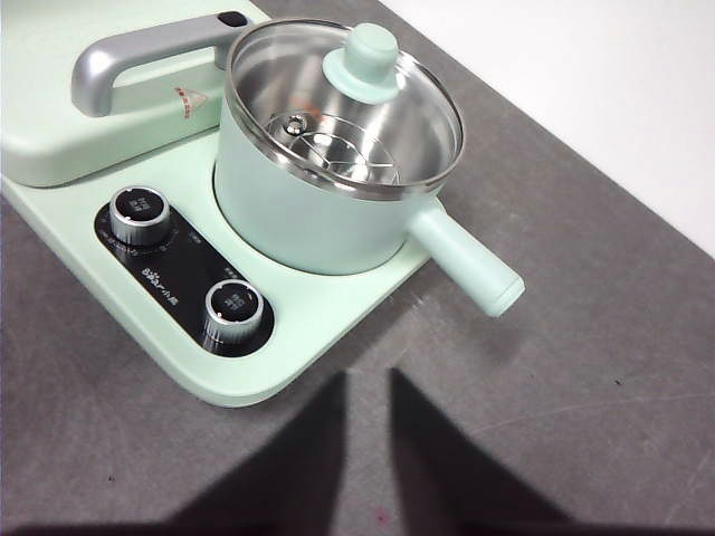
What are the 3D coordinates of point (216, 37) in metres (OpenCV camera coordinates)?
(-0.103, -0.157, 0.346)

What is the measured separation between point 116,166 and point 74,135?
3.7 centimetres

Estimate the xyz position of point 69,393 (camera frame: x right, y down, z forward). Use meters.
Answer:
(-0.178, 0.076, 0.303)

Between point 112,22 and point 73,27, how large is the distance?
0.092 ft

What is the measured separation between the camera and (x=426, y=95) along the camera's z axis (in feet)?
1.190

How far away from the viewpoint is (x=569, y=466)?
0.391m

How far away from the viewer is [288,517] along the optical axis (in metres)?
0.069

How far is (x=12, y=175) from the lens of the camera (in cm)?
30.4

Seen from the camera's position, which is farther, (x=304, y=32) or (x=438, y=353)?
(x=438, y=353)

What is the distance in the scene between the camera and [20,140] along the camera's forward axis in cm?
29.2

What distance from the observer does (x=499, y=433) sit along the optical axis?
387mm

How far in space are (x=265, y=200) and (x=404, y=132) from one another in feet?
0.402

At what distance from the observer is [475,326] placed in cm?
44.1

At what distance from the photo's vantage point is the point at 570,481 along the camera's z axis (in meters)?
0.383

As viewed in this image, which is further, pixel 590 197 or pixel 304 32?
pixel 590 197

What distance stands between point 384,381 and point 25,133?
0.283 meters

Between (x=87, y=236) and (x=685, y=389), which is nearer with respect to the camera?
(x=87, y=236)
